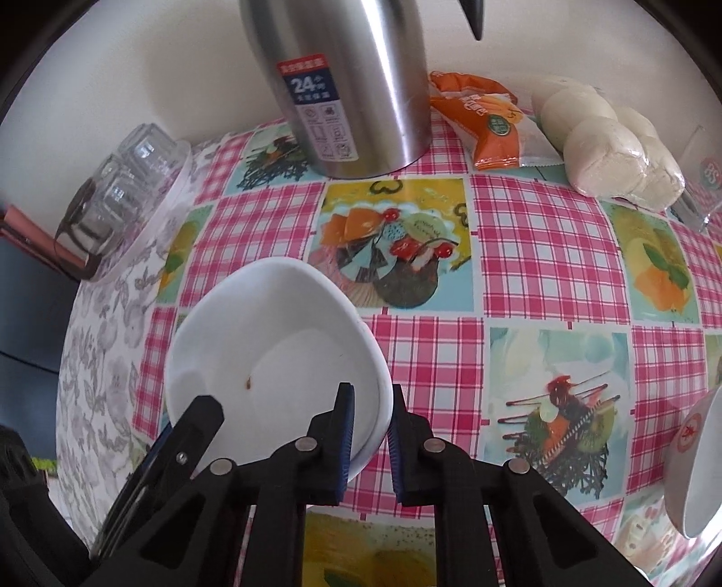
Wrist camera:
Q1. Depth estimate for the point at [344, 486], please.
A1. Around 0.068 metres

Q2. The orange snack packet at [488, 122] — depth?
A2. Around 0.160 metres

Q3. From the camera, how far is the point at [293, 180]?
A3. Around 0.231 metres

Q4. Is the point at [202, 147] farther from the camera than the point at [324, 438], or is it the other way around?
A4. The point at [202, 147]

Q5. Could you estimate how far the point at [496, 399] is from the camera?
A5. Around 0.142 metres

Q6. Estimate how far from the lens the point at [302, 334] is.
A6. Around 0.166 metres

